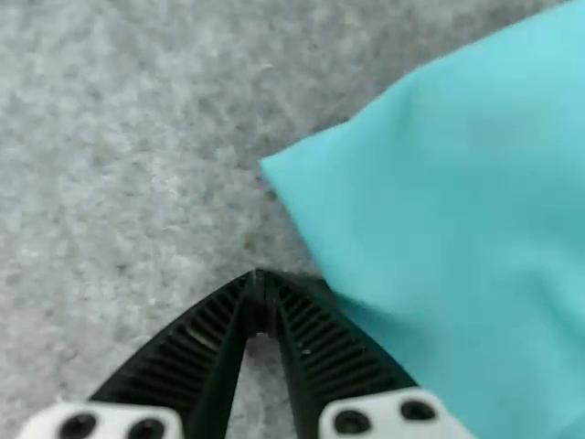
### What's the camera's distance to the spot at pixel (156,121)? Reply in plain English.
About 4.8 inches from the camera.

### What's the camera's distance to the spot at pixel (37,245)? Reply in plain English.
About 5.0 inches from the camera.

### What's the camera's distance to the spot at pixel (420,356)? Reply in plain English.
About 5.2 inches from the camera.

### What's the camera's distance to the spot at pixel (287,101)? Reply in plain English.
About 4.9 inches from the camera.

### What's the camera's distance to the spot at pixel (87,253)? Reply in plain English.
About 5.0 inches from the camera.

